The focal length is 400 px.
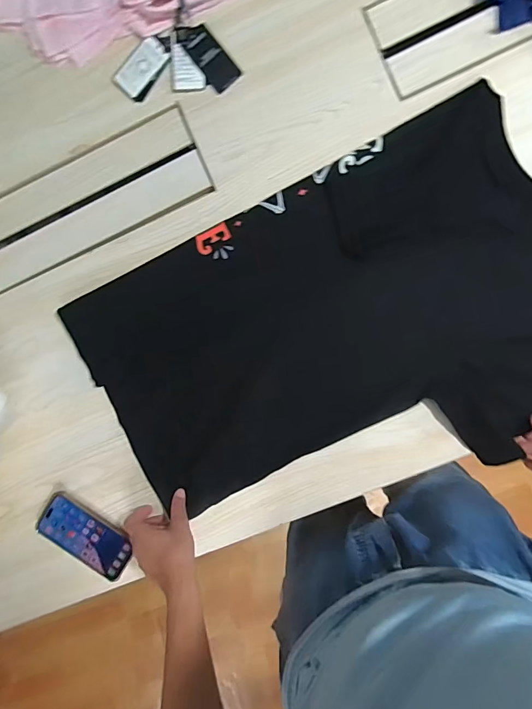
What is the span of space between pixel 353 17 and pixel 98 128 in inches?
16.66

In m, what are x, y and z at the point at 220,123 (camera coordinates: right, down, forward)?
(-0.071, -0.360, 0.624)

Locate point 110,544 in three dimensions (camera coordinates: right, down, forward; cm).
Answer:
(-25.9, 31.6, 66.3)

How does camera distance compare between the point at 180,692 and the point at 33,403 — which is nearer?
the point at 180,692

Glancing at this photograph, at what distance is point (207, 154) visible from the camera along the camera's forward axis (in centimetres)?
62.7

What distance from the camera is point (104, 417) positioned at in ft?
2.124

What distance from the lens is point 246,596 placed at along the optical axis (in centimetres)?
144.5

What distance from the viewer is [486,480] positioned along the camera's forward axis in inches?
51.49

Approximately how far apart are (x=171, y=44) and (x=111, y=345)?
471mm

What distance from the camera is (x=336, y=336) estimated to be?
664mm

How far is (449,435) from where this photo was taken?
599 millimetres

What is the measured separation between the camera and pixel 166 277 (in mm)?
616

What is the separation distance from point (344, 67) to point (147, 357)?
53.7 centimetres

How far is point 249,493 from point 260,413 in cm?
13.2

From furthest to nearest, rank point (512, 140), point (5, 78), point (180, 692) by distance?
point (5, 78), point (512, 140), point (180, 692)

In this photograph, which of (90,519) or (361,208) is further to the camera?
(90,519)

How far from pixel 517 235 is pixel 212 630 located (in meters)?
1.519

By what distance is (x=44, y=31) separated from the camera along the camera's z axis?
62.2 centimetres

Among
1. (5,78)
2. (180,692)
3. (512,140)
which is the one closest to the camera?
(180,692)

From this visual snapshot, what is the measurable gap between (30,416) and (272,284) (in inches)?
17.51

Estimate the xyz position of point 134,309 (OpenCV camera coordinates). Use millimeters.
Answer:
(-203, -69, 616)

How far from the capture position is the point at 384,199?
592 millimetres
